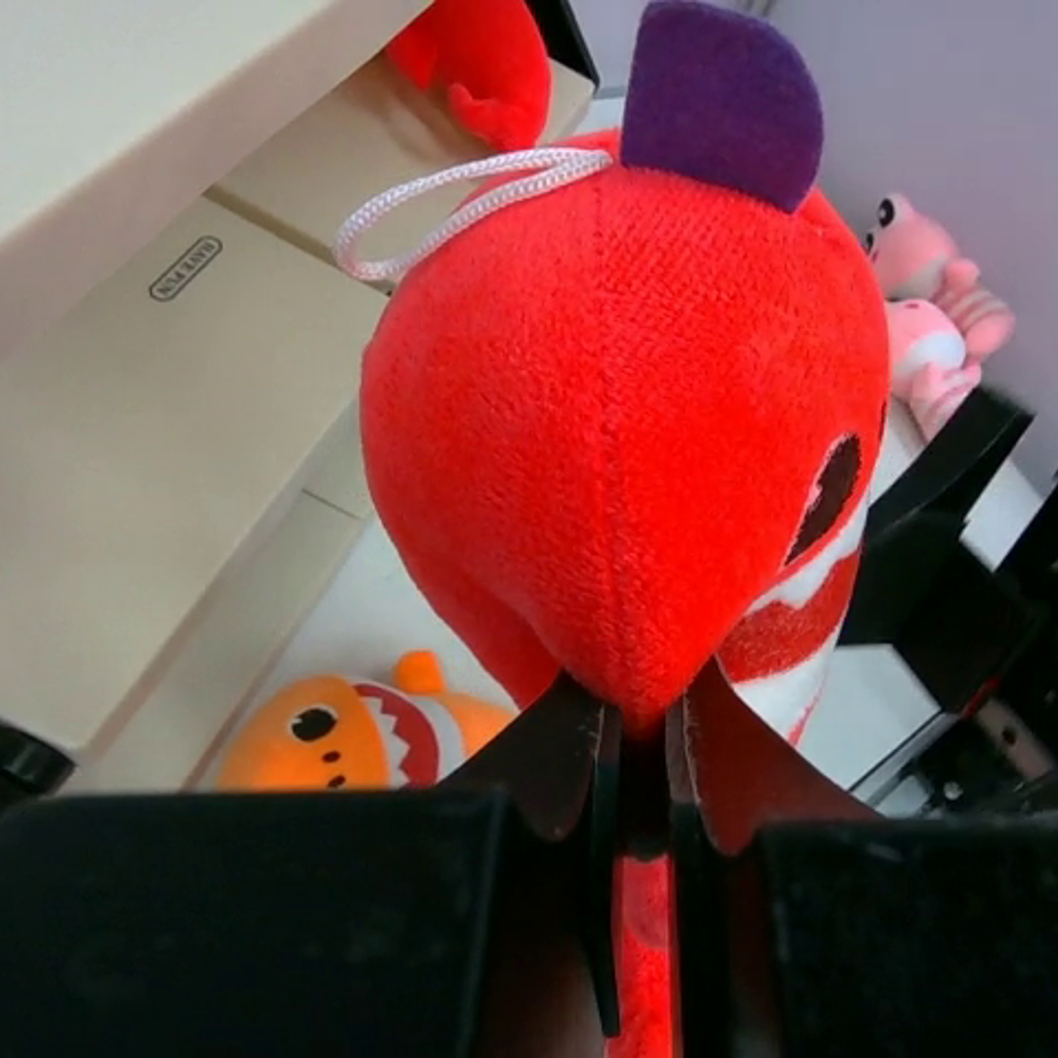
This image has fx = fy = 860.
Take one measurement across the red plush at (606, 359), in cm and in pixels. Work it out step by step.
Actual size ≈ 7.6 cm
Endpoints: (383, 321), (885, 408)
Size in the image = √((885 − 383)² + (408 − 321)²) = 509 px
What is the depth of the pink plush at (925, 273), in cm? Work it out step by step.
Actual size ≈ 18.0 cm
Endpoints: (877, 225), (999, 346)
Size in the image = √((999 − 877)² + (346 − 225)²) = 172 px
Distance = focal length × actual size ÷ size in the image = 860 × 18.0 ÷ 172 = 90.0 cm
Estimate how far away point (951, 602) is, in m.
0.30
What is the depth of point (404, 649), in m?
0.56
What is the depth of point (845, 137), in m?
0.95
